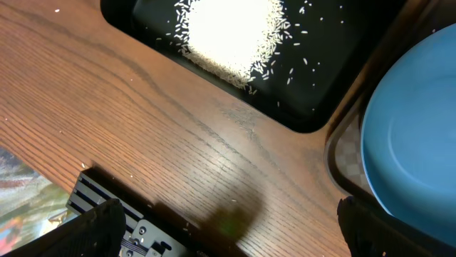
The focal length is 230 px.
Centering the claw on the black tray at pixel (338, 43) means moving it 114 mm right and 46 mm up.
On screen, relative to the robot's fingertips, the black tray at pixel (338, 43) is higher.
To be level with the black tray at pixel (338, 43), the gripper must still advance 187 mm.
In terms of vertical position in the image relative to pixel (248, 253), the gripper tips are further up.
